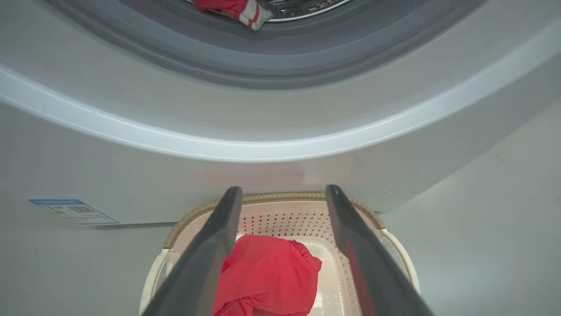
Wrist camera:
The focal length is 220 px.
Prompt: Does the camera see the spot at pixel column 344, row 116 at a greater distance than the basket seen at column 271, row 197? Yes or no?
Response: No.

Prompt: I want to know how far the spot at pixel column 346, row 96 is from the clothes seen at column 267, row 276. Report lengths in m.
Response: The spot at pixel column 346, row 96 and the clothes seen at column 267, row 276 are 0.237 meters apart.

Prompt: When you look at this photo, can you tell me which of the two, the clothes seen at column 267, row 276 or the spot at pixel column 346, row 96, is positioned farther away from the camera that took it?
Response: Of the pair the clothes seen at column 267, row 276 and the spot at pixel column 346, row 96, the one farther out is the clothes seen at column 267, row 276.

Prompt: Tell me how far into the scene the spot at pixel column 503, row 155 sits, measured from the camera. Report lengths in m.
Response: As far as I can tell, the spot at pixel column 503, row 155 is 0.559 meters from the camera.

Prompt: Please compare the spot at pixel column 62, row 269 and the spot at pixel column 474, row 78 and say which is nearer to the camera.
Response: When the spot at pixel column 62, row 269 and the spot at pixel column 474, row 78 are compared by distance to the camera, the closer is the spot at pixel column 474, row 78.

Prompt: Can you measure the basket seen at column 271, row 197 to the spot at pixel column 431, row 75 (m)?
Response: The estimated distance from the spot at pixel column 431, row 75 to the basket seen at column 271, row 197 is 0.205 meters.

